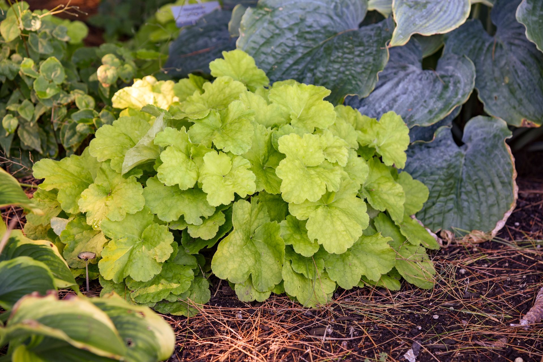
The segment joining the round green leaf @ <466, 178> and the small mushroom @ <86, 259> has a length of 48.6 cm.
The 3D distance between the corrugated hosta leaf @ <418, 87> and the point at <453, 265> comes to 24.4 cm.
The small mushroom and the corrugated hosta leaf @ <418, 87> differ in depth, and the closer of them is the small mushroom.
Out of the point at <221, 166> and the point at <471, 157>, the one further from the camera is the point at <471, 157>.
